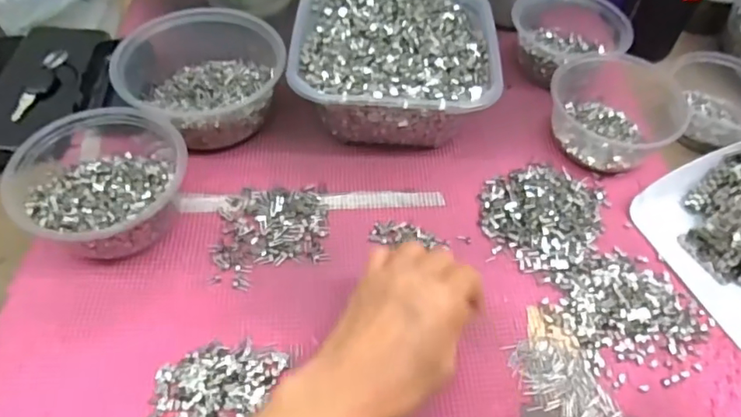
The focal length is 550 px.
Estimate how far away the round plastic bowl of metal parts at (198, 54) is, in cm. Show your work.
Endpoints: (109, 68), (285, 67)
Physical span ≈ 15.0 cm
Apparent span = √((285 − 109)² + (68 − 67)²) = 176 px
Depth = focal length × physical span / apparent span = 550 × 15.0 / 176 = 46.9 cm
